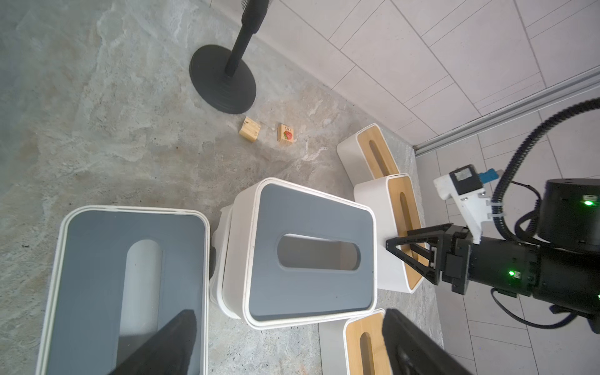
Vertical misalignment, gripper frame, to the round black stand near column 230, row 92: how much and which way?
On the wrist cam picture, the round black stand near column 230, row 92 is away from where the fingers aim, vertically, by 3.0 in up.
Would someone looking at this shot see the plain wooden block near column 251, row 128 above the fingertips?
Yes.
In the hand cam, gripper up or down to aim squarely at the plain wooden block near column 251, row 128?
Seen from the hand camera, aiming at the plain wooden block near column 251, row 128 calls for a shift up.
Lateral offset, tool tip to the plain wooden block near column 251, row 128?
Taken left-right from the claw, the plain wooden block near column 251, row 128 is located 2.7 in to the left.
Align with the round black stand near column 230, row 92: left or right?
For alignment with the round black stand near column 230, row 92, the direction of travel is left.
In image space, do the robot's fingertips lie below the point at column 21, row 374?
No.
